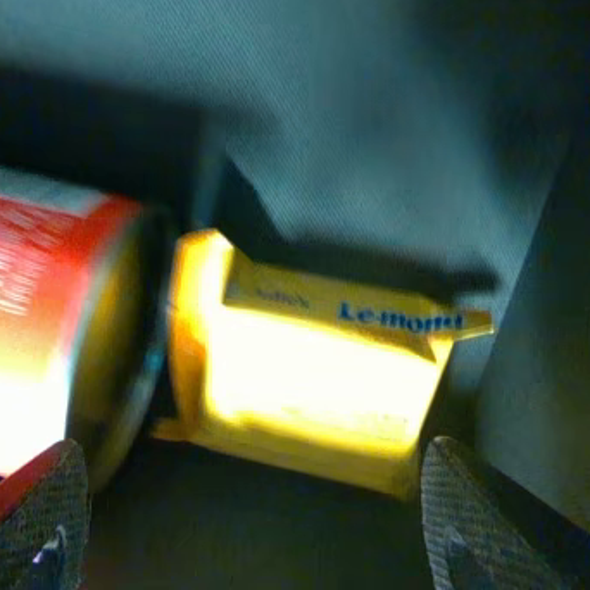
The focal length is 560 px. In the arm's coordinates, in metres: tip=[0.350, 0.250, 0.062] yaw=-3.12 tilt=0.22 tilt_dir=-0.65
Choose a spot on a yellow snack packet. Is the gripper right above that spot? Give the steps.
Yellow snack packet: pixel (309, 354)
Spot straight below the gripper: (280, 371)
Gap right in the image ≈ 0.006 m
Gap up in the image ≈ 0.005 m
Image right, in the arm's axes = (cos(yaw), sin(yaw)) = (cos(-3.12), sin(-3.12)) = (-1.000, -0.022)
Image up, in the arm's axes = (-sin(yaw), cos(yaw)) = (0.022, -1.000)
Move = gap right × image right + gap up × image up = 0.006 × (-1.000, -0.022) + 0.005 × (0.022, -1.000) = (-0.006, -0.005) m
New position = tip + move = (0.350, 0.250) + (-0.006, -0.005) = (0.344, 0.245) m
Length of the move = √((-0.006)² + (-0.005)²) = 0.008 m
Lined up (within 0.02 m)? 0.008 < 0.02, so yes
